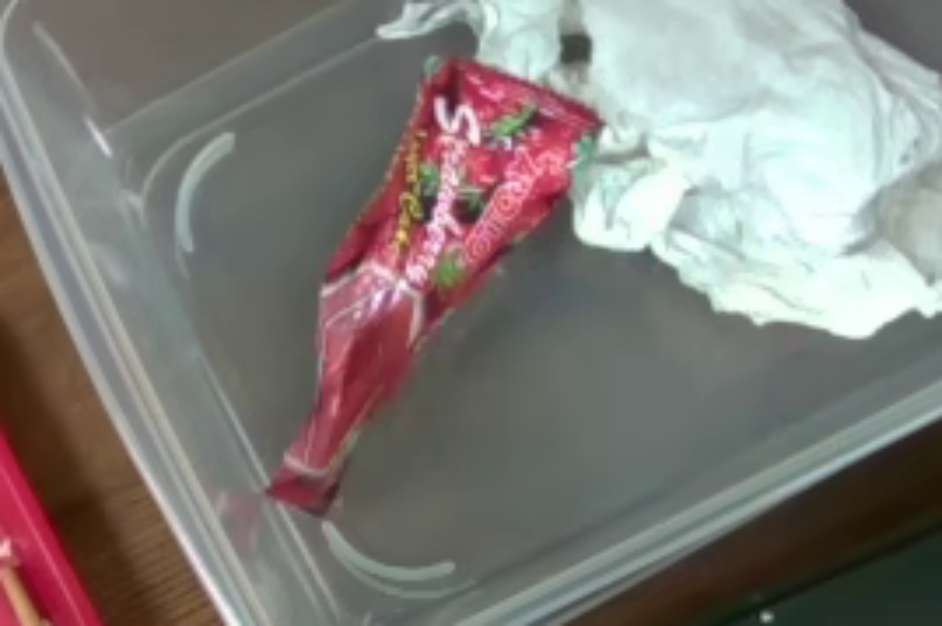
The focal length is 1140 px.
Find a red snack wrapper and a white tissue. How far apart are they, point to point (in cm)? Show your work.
Red snack wrapper: at (499, 134), depth ~ 31.6 cm
White tissue: at (779, 169), depth ~ 27.5 cm
Difference in the image plane ~ 6.6 cm
Depth difference = 31.6 - 27.5 = 4.1 cm
Distance = sqrt(difference in the image plane**2 + depth difference**2) = sqrt(6.6**2 + 4.1**2) = 7.8 cm
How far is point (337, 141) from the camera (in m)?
0.339
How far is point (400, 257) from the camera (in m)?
0.315
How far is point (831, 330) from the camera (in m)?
0.315
